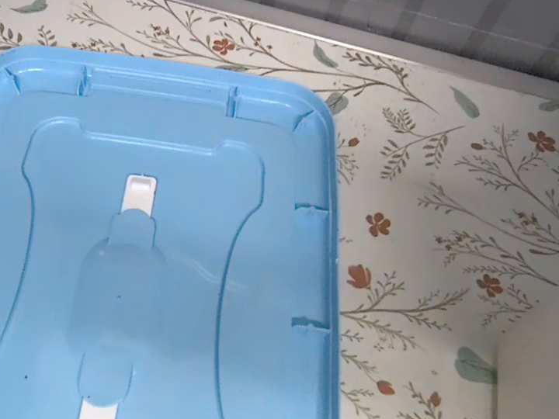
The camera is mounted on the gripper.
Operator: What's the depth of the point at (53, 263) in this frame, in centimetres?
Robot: Roughly 28.7 cm.
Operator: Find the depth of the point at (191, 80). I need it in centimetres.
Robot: Roughly 37.3 cm.
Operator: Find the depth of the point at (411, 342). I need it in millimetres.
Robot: Roughly 320 mm.
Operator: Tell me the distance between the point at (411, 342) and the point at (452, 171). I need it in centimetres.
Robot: Roughly 12.7 cm.
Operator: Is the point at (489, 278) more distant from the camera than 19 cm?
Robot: Yes.
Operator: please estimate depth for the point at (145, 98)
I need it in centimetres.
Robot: Roughly 36.5 cm.
